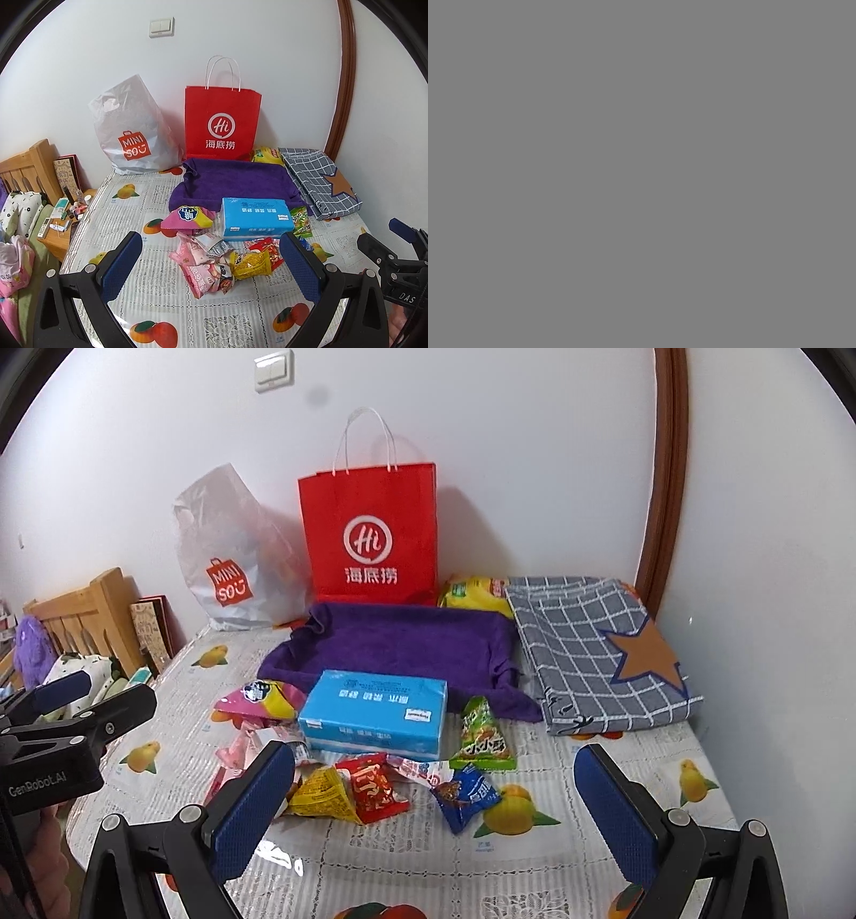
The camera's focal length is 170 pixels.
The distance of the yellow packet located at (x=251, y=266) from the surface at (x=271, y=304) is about 3.6 inches.
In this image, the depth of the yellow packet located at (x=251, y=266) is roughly 10.1 inches.
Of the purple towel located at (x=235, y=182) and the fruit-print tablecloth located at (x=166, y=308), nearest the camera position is the fruit-print tablecloth.
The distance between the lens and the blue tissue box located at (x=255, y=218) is 12.8 inches.
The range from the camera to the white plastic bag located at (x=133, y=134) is 16.7 inches.
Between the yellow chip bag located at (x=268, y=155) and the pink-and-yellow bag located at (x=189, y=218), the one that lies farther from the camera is the yellow chip bag.
